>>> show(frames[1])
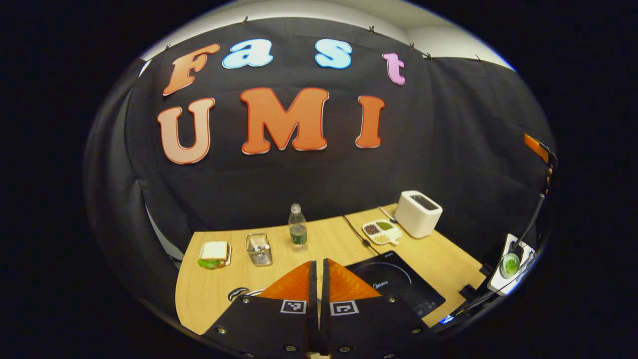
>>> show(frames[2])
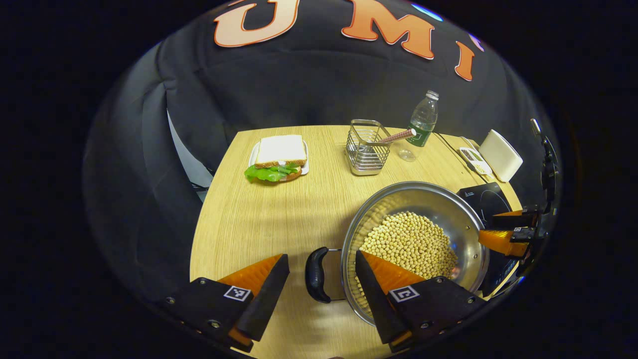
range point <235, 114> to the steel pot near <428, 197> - 65 cm
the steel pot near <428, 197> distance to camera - 24 cm
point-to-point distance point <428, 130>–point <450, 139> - 41 cm
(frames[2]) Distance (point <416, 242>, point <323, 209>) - 19 cm
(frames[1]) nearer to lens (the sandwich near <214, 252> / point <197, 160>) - the sandwich near <214, 252>
